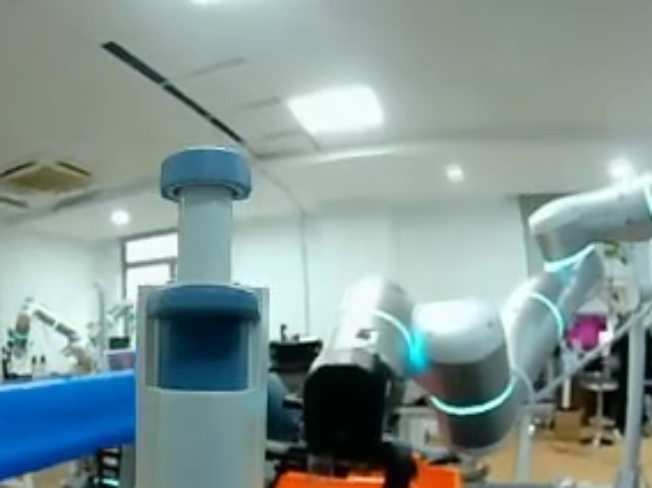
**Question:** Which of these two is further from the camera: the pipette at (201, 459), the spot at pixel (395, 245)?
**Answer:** The spot at pixel (395, 245).

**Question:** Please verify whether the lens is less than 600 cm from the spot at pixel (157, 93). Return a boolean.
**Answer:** True

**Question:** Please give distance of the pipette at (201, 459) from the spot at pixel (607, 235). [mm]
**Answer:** About 813 mm.

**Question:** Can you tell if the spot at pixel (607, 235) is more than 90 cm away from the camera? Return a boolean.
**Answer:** False

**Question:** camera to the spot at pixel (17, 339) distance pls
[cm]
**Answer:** About 258.7 cm.

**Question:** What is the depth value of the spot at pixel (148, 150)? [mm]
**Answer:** About 3872 mm.

